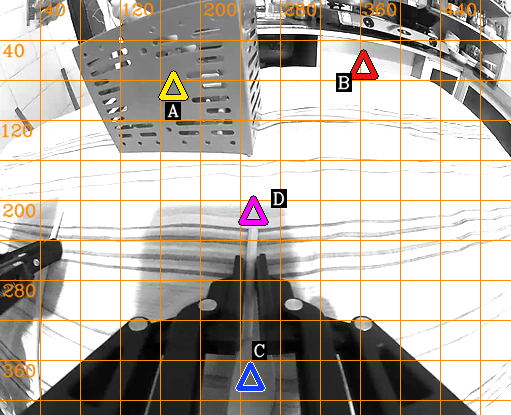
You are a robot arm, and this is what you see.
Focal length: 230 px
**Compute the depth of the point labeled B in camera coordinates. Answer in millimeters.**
800 mm

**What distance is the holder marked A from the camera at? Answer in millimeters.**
144 mm

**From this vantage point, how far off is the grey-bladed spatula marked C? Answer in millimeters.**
89 mm

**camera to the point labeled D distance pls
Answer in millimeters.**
148 mm

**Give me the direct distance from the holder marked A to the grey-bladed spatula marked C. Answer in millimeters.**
193 mm

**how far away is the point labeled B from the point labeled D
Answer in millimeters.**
1048 mm

